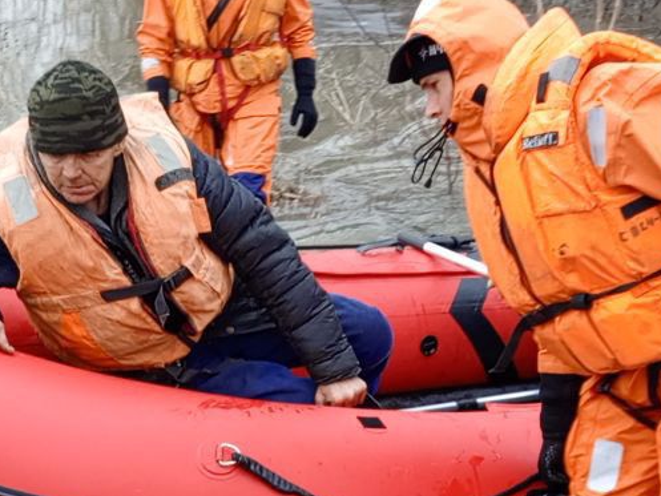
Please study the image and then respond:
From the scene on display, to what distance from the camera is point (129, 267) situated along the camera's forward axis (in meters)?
2.95

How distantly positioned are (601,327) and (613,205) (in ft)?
0.79

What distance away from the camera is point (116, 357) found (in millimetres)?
3116

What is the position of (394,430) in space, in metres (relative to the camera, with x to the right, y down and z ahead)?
(0.15, 0.42, 2.97)

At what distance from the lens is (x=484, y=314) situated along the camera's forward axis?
4110mm

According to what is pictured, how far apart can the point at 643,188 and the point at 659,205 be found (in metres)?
0.05

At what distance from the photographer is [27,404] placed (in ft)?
9.19

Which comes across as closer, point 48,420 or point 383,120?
point 48,420

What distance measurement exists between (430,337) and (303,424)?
122cm

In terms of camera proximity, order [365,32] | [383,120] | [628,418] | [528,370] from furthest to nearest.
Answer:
[365,32] → [383,120] → [528,370] → [628,418]

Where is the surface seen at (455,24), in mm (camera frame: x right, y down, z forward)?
(244, -440, 2628)

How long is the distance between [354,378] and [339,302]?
347 mm

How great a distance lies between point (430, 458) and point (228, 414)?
0.47 m

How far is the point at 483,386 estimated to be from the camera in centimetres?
418

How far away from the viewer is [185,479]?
2734 millimetres

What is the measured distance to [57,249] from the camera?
2872mm

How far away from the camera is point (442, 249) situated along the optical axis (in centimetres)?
436

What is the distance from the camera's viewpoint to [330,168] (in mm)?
7448

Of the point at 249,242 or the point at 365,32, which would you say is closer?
the point at 249,242

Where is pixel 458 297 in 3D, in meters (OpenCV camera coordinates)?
(0.40, 0.16, 4.11)

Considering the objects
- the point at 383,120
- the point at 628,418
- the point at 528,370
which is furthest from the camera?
the point at 383,120

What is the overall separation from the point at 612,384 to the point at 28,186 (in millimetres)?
1335

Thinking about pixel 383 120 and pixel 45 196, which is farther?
pixel 383 120
